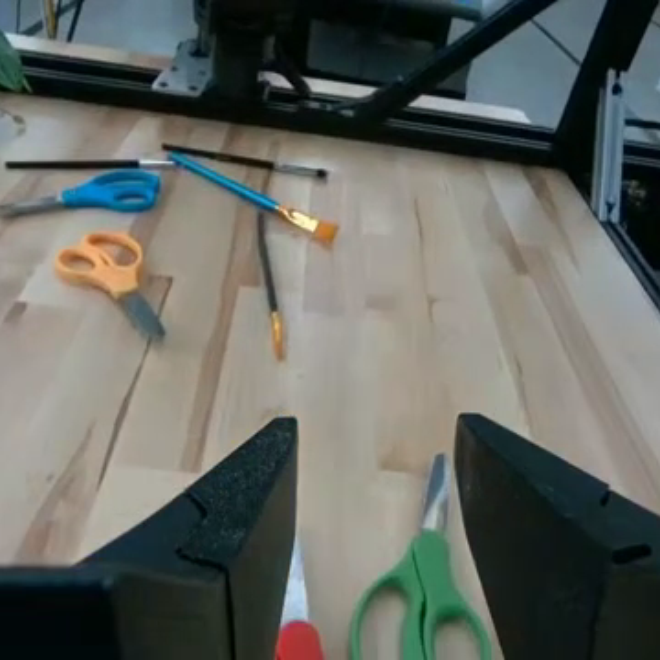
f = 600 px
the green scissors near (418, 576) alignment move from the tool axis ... 30 mm right; 129 mm down.
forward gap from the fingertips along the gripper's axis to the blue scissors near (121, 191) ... 375 mm.
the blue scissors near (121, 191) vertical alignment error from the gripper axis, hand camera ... 3 mm up.
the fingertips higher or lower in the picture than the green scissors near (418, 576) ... Higher.
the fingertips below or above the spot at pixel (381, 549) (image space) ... Above.
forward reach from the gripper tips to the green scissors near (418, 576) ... 107 mm.
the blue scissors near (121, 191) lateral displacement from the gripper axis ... 169 mm left.
